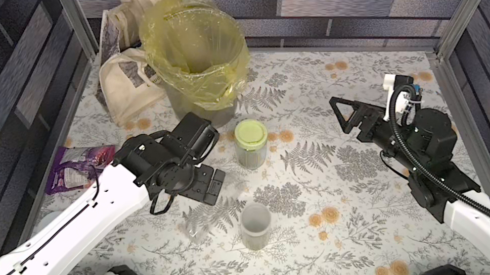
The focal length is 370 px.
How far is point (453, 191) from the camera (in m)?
0.547
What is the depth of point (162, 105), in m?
1.098
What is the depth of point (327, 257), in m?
0.822
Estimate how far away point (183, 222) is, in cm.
87.7
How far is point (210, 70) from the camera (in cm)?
82.5
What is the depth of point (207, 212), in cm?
89.1
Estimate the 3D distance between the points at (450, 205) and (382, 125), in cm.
17.7
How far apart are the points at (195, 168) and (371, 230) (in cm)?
47.1
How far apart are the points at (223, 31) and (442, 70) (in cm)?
76.3
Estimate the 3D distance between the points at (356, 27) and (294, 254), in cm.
73.9
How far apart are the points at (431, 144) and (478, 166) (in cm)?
51.9
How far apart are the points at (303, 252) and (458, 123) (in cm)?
59.6
